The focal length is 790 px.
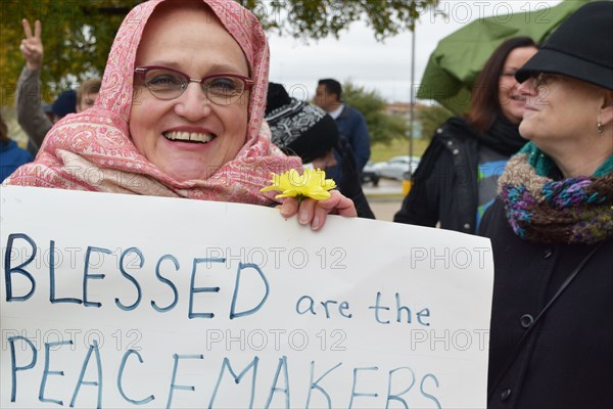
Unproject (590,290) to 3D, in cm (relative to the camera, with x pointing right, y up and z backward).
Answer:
(78, -24, -217)

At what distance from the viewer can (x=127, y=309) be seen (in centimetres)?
172

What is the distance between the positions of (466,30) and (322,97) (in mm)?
2783

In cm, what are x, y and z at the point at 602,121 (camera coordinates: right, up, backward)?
(88, 25, -234)

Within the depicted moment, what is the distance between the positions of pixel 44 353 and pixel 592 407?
141 cm

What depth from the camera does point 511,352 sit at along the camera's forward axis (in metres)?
2.27

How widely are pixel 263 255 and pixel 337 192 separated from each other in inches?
8.6

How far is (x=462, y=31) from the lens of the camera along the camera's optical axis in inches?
163

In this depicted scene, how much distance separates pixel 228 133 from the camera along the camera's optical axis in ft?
6.19

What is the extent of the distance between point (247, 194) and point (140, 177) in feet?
0.85

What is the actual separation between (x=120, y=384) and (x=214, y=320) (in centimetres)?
24

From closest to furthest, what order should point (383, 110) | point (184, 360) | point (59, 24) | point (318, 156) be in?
point (184, 360)
point (318, 156)
point (59, 24)
point (383, 110)

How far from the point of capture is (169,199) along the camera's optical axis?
1747 millimetres

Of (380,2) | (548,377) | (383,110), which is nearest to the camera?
(548,377)

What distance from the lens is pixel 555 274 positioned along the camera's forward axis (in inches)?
89.1

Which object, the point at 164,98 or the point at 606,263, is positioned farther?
the point at 606,263

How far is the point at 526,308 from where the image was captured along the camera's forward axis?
2.28 metres

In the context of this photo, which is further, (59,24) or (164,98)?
(59,24)

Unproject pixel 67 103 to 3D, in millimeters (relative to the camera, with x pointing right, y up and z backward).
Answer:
(-1465, 618, -4840)

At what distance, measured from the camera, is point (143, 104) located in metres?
1.84

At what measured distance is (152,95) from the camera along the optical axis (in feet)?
6.01

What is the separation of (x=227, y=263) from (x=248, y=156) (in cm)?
28

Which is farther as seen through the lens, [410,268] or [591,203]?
[591,203]
